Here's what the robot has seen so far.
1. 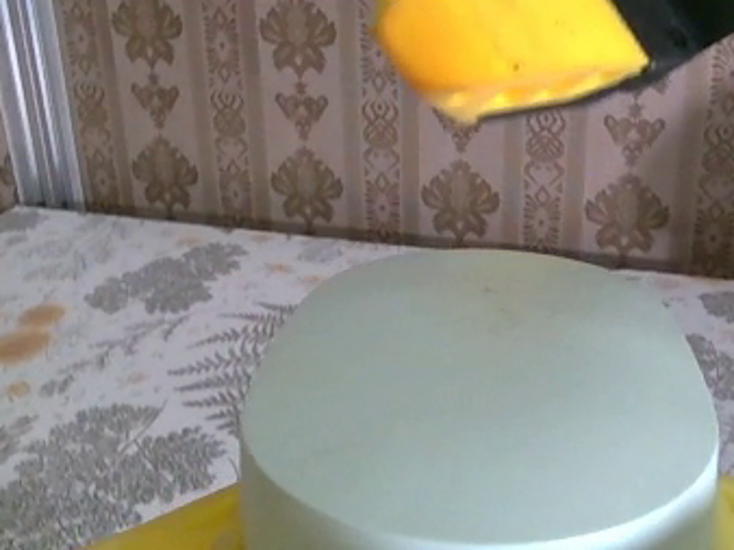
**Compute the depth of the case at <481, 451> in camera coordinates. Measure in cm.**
6.0 centimeters

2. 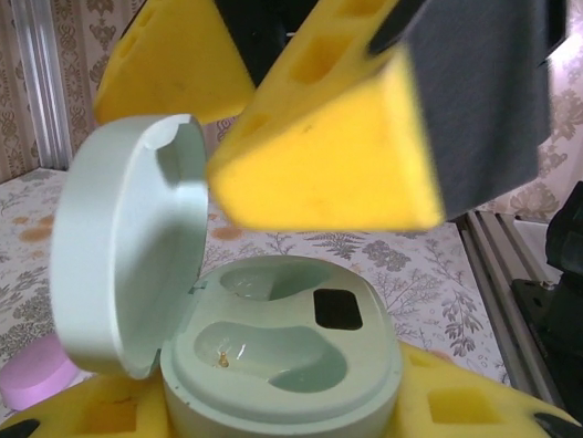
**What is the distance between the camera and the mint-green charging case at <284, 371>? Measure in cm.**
6.9 centimeters

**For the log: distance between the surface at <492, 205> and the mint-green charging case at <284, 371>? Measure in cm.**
68.6 centimeters

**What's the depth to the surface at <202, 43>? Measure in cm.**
14.7 centimeters

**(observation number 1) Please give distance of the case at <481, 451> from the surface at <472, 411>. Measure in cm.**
0.5 centimeters

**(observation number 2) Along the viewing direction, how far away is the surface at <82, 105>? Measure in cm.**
74.6 centimeters

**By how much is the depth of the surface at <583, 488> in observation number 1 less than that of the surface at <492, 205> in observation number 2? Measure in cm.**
62.1 centimeters

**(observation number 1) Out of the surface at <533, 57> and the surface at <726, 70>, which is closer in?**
The surface at <533, 57>

